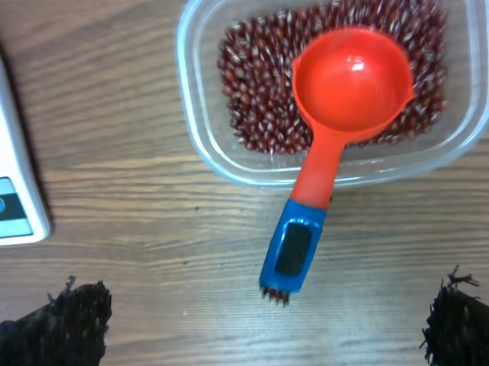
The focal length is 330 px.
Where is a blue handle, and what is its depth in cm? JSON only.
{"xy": [305, 217], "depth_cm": 17.0}
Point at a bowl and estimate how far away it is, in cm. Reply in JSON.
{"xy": [382, 163], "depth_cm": 17.9}
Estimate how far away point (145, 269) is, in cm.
29.5
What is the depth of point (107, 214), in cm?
29.0
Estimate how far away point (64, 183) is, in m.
0.292
